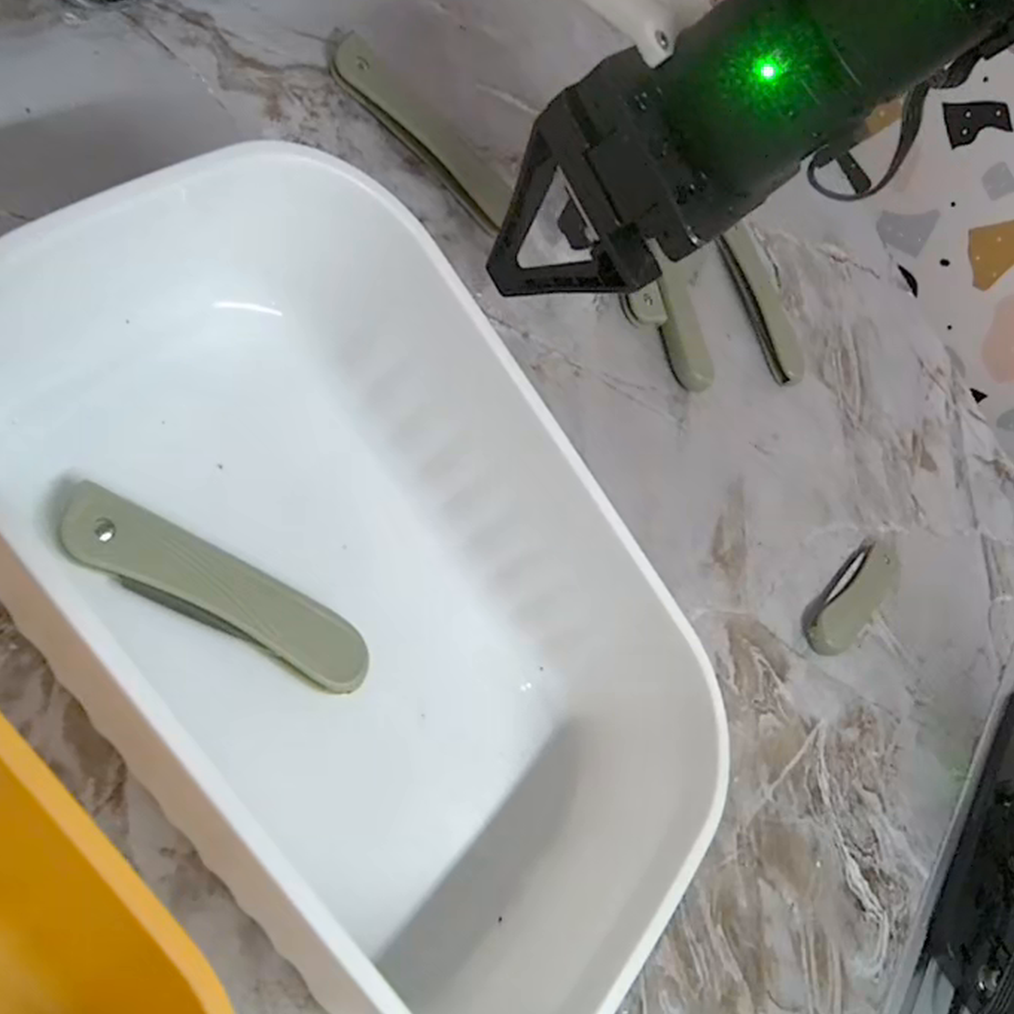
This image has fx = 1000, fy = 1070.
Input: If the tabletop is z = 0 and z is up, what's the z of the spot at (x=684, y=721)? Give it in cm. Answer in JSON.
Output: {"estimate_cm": 5.4}
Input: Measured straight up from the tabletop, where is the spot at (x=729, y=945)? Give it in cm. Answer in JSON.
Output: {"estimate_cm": 0.0}
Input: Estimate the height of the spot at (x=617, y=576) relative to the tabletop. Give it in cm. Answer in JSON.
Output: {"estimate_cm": 5.5}
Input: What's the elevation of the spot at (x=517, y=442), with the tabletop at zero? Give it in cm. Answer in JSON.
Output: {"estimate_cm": 5.3}
